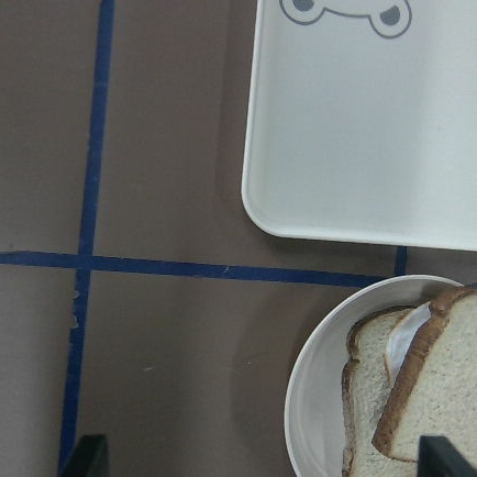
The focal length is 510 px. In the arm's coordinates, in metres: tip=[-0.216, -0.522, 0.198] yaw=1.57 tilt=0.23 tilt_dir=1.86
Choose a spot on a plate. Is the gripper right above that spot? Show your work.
Plate: pixel (315, 440)
Where the gripper would land: (173, 334)
Gap right in the picture ≈ 0.105 m
Gap up in the picture ≈ -0.087 m
Picture right, in the arm's axes = (cos(yaw), sin(yaw)) = (cos(1.57), sin(1.57)) = (0.001, 1.000)
Picture up, in the arm's axes = (-sin(yaw), cos(yaw)) = (-1.000, 0.001)
Move = gap right * picture right + gap up * picture up = 0.105 * (0.001, 1.000) + (-0.087) * (-1.000, 0.001) = (0.087, 0.105) m
Target = tip + move = (-0.216, -0.522) + (0.087, 0.105) = (-0.129, -0.417) m
Length of the move = sqrt(0.087^2 + 0.105^2) = 0.136 m
Lined up (within 0.02 m)? 0.136 >= 0.02, so no
